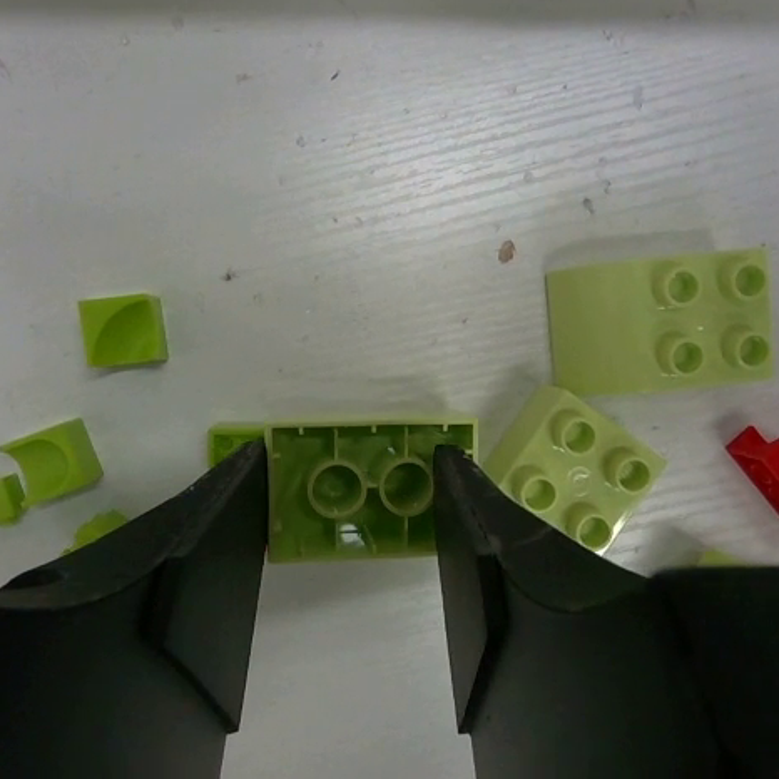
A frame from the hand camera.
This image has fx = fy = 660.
The lime green lego brick at (122, 328) measures 0.018 meters across.
